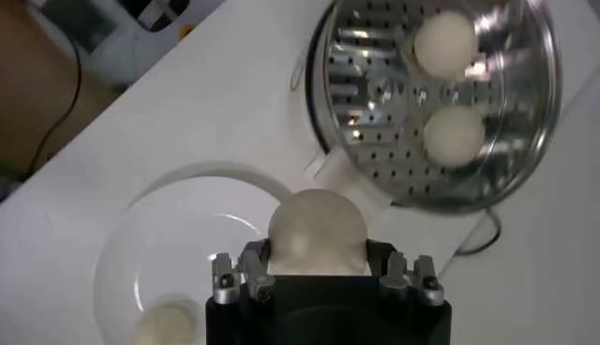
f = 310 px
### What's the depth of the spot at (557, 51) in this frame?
357 millimeters.

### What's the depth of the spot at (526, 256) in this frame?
620 millimeters.

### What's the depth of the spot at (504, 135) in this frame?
398 millimeters.

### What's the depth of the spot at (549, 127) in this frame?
357 millimeters.

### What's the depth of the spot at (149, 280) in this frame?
448 millimeters.

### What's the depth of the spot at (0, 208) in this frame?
404 millimeters.

